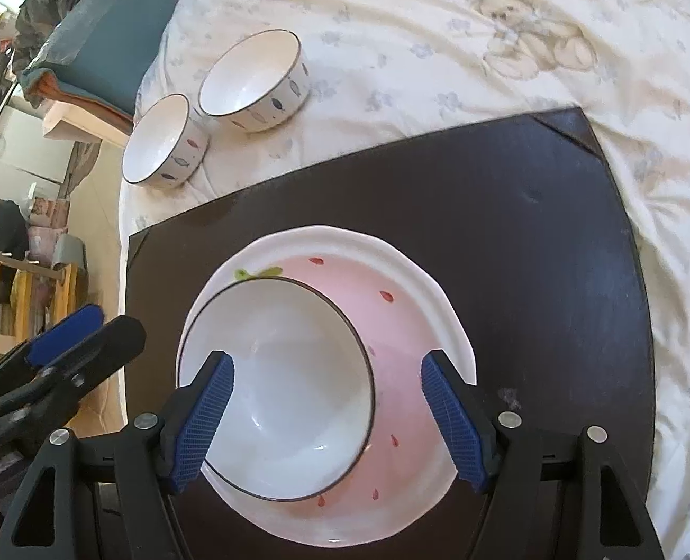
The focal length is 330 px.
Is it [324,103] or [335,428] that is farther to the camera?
[324,103]

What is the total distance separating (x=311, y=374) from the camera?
179mm

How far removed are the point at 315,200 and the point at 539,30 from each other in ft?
0.851

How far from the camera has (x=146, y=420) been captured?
0.069 meters

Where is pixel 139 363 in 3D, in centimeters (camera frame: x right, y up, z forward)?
(-21.5, -9.0, 28.7)

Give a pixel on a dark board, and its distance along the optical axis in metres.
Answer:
[499, 236], 0.187 metres

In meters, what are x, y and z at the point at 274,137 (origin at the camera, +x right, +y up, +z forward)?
(-0.063, 0.130, 0.272)

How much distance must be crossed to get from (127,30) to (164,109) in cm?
30.4

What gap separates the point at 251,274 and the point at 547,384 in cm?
19.9

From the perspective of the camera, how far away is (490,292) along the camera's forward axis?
18.4 cm

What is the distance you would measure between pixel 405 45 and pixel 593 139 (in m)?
0.183

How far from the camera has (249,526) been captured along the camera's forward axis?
210 millimetres

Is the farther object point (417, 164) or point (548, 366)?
point (417, 164)

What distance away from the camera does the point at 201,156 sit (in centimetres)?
29.6

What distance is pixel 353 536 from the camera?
0.452ft

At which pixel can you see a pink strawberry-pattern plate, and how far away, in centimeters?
(404, 342), 17.4 centimeters

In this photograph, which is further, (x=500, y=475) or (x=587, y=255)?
(x=587, y=255)

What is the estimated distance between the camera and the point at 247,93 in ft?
0.953

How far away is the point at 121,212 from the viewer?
0.340 meters
